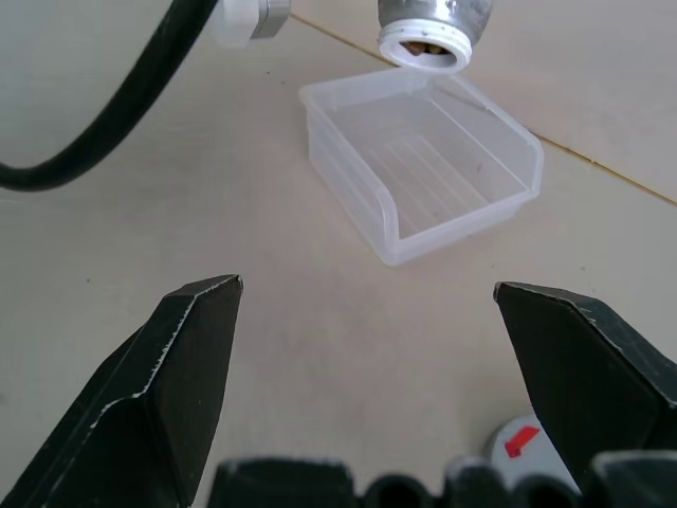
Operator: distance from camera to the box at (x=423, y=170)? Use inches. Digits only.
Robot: 10.6
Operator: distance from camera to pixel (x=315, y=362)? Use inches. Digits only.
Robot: 7.3
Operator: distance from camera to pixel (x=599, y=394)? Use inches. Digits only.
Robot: 2.6
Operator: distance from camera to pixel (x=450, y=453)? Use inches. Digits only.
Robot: 6.5
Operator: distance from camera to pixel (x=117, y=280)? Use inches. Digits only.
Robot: 7.8
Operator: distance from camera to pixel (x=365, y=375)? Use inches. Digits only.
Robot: 7.2
